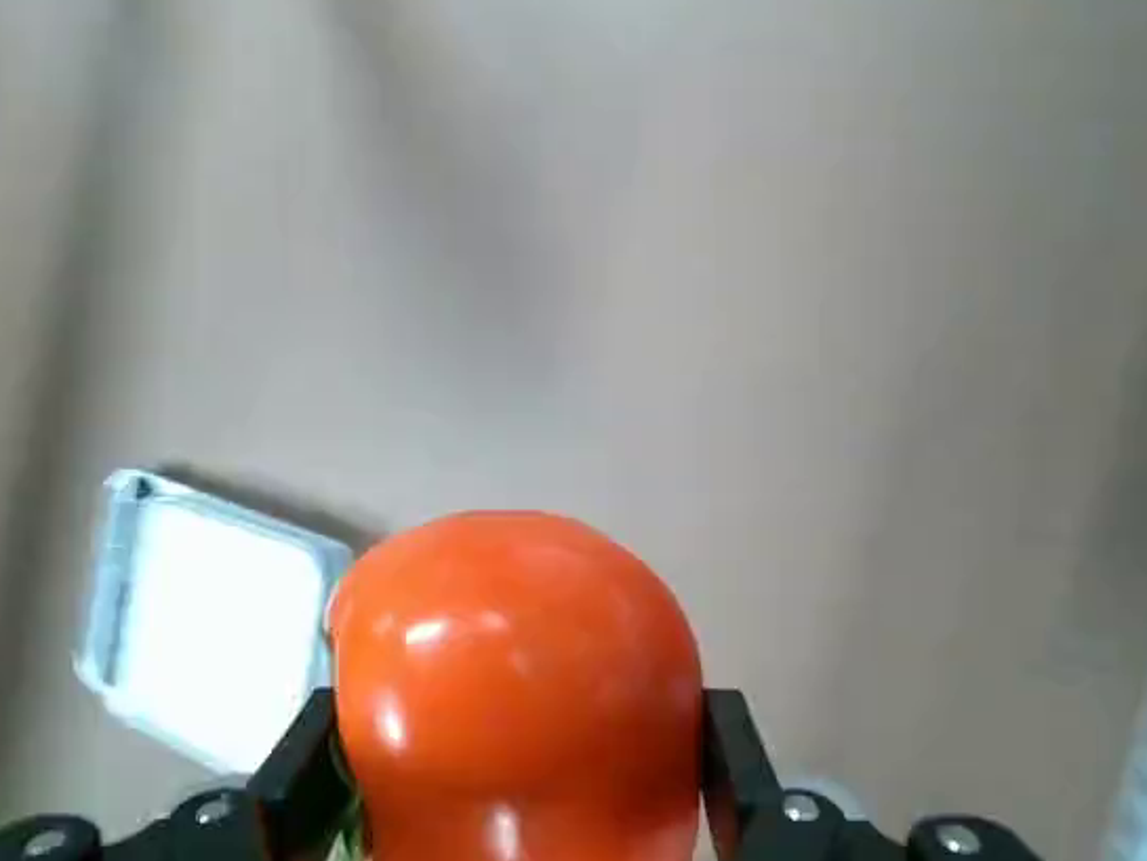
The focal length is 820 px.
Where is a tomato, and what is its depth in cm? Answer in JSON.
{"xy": [520, 662], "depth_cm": 12.4}
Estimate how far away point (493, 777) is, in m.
0.12
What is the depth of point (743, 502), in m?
0.37
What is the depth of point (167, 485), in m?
0.49
